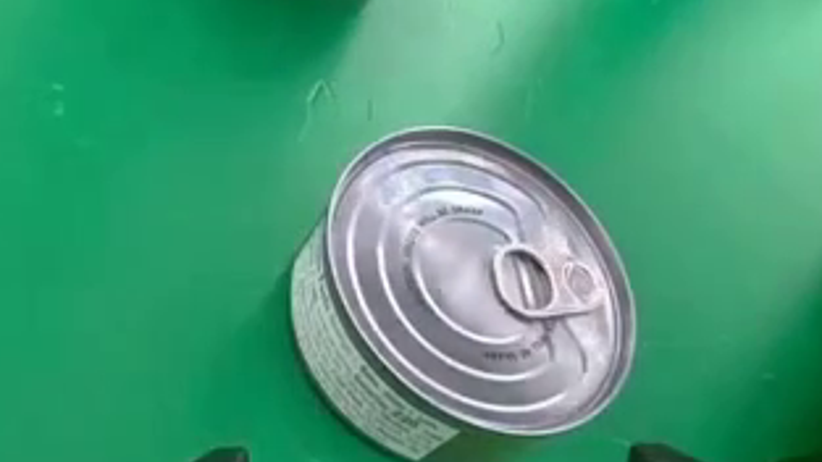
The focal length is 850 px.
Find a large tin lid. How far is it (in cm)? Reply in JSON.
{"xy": [476, 271], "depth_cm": 20.9}
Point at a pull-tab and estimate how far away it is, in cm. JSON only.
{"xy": [547, 287], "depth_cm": 21.6}
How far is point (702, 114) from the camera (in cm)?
34.2
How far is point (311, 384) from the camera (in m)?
0.215
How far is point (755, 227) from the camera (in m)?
0.319
